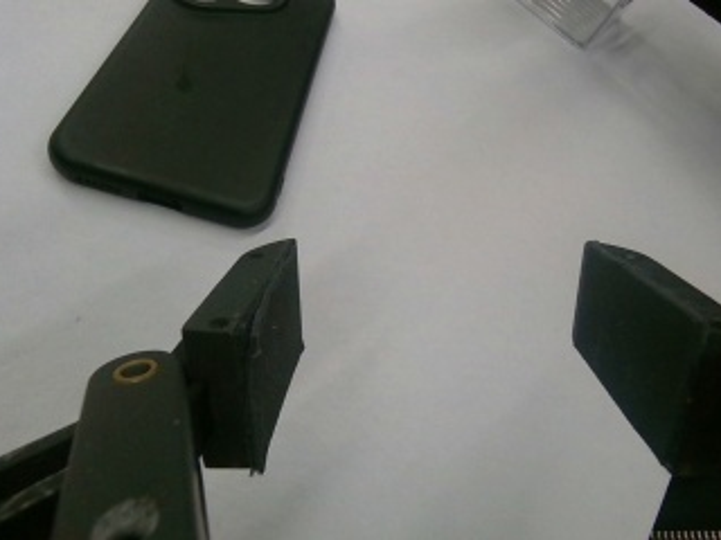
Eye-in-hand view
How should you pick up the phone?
Gently, gripping it by its edges.
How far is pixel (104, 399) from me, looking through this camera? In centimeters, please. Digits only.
6.5
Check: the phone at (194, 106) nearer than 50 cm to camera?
Yes
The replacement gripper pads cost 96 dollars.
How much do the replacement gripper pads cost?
The replacement gripper pads cost 96 dollars.
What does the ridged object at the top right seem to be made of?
It seems to be made of clear plastic or glass.
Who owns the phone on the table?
Can't tell from the photo.
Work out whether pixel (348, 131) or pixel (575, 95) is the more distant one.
pixel (575, 95)
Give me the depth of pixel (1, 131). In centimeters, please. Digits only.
17.7
